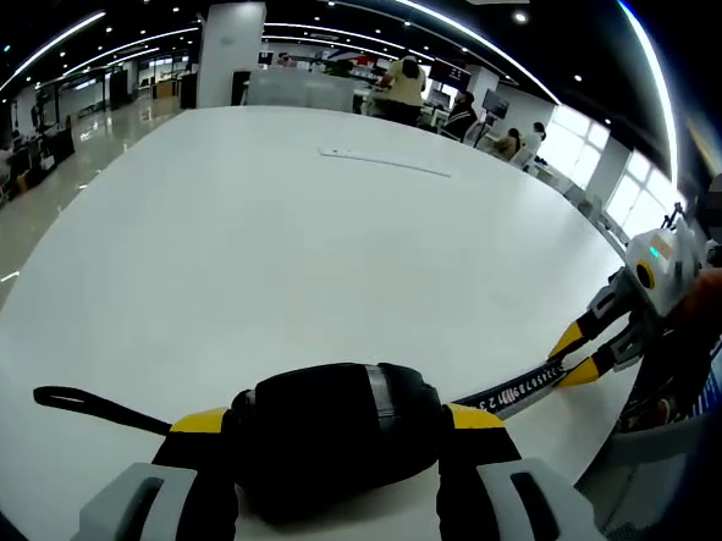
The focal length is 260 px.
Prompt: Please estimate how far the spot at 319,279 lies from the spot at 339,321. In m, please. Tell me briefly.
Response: 0.043 m or so.

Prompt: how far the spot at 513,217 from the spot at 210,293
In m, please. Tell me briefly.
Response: About 0.495 m, straight-line.

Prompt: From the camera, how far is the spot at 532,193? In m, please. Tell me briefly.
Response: Estimated at 0.643 m.

